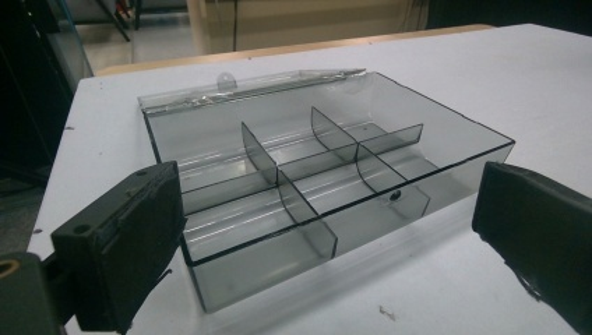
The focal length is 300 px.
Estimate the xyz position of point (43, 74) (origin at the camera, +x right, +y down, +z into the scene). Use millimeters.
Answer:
(-832, -307, 992)

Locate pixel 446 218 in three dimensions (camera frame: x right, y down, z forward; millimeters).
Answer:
(93, 31, 186)

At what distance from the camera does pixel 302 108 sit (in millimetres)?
244

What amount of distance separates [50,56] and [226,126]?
3.765 feet

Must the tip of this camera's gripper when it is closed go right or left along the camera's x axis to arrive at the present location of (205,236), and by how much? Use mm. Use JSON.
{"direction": "left", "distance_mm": 60}

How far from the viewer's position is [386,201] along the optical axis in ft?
0.46

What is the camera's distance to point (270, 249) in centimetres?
11.7

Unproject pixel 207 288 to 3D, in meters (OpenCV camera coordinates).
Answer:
(-0.033, 0.045, 0.114)

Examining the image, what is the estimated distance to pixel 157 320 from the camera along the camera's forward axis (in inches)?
5.14

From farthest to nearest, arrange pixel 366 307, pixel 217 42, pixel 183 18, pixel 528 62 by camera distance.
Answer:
pixel 183 18 → pixel 217 42 → pixel 528 62 → pixel 366 307

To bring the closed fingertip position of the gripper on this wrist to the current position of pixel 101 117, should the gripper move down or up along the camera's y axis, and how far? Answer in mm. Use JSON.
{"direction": "up", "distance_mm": 49}

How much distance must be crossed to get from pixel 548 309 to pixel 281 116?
0.643 feet

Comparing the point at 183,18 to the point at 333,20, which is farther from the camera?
the point at 183,18

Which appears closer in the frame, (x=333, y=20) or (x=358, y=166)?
(x=358, y=166)

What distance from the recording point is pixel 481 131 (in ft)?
0.62

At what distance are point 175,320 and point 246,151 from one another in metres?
0.13

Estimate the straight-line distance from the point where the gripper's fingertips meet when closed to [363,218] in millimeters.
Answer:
40

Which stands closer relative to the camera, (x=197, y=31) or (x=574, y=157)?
(x=574, y=157)

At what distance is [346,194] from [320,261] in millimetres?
64

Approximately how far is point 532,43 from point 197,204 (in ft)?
2.29

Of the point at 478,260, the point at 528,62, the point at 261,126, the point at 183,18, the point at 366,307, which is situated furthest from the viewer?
the point at 183,18

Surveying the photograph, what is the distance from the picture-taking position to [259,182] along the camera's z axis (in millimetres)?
191

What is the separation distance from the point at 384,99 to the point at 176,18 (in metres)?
3.12

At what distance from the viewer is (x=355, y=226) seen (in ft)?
0.46

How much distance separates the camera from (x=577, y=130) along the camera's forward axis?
0.29 m

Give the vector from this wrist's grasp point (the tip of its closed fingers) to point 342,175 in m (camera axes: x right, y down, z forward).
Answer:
(0.023, 0.003, 0.102)

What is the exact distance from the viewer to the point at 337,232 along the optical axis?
0.14m
